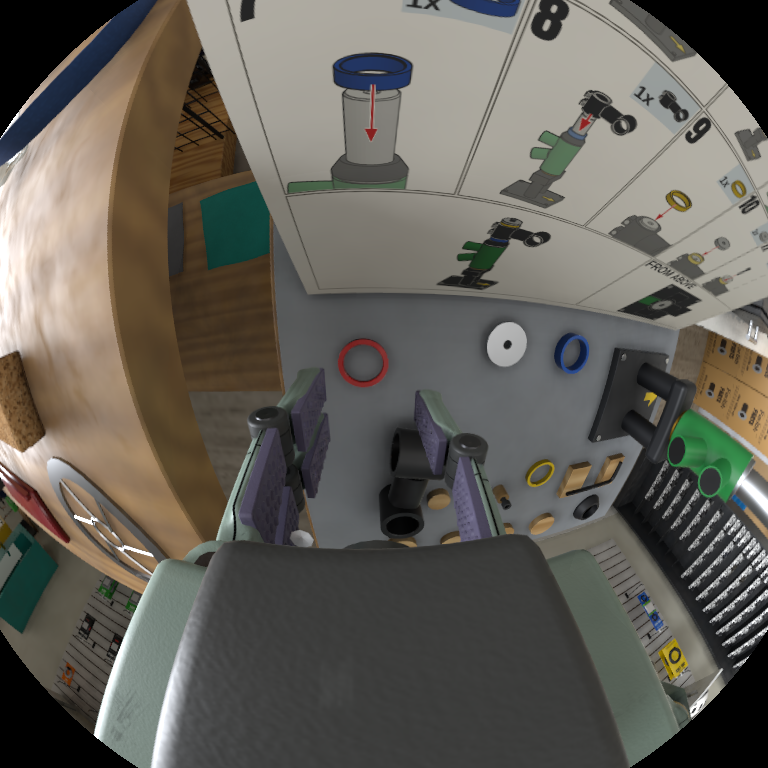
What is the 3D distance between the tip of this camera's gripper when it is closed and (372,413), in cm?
9.1

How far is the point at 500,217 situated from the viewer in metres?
0.098

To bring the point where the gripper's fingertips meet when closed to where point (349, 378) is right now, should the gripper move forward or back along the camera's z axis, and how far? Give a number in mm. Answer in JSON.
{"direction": "forward", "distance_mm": 74}

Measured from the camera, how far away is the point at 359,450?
23.6cm

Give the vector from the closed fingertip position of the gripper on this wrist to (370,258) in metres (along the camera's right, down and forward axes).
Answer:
(-0.001, -0.086, 0.006)

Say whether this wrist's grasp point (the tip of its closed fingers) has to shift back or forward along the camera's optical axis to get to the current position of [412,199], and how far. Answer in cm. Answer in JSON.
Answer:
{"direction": "back", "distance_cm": 3.9}

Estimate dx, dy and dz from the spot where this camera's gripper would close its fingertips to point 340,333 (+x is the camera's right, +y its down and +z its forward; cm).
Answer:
(-2.5, -5.5, 6.4)

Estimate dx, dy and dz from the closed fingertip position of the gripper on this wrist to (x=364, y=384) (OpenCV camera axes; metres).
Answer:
(-0.009, -0.018, 0.076)

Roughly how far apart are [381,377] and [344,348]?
35mm

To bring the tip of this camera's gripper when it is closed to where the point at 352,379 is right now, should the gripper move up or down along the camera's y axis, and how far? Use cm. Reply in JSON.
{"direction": "up", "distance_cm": 2.2}

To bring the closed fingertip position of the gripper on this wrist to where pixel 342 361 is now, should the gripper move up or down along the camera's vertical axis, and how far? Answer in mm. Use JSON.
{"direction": "up", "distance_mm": 35}

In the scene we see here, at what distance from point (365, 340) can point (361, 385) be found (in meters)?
0.035

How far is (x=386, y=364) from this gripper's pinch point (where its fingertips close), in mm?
79

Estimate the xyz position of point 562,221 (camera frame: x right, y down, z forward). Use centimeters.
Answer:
(8.2, -7.5, 9.2)

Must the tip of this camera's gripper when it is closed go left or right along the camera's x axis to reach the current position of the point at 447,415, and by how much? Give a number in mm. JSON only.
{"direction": "right", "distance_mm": 34}

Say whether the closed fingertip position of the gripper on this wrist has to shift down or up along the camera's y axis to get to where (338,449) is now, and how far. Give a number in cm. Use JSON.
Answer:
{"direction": "down", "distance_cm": 3.9}

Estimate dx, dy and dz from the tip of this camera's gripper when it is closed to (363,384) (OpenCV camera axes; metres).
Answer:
(-0.009, -0.018, 0.076)

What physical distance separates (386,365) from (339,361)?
35mm

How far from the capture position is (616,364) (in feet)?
0.687

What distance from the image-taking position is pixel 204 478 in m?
0.128
